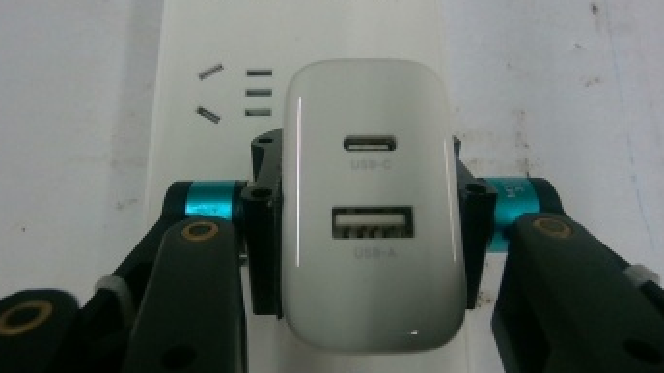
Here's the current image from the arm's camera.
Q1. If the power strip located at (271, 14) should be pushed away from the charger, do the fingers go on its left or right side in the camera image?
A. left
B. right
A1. B.

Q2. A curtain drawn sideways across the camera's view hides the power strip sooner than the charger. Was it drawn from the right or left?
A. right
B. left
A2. B.

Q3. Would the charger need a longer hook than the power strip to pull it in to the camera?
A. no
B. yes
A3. A.

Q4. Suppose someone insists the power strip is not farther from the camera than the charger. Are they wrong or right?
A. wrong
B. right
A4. A.

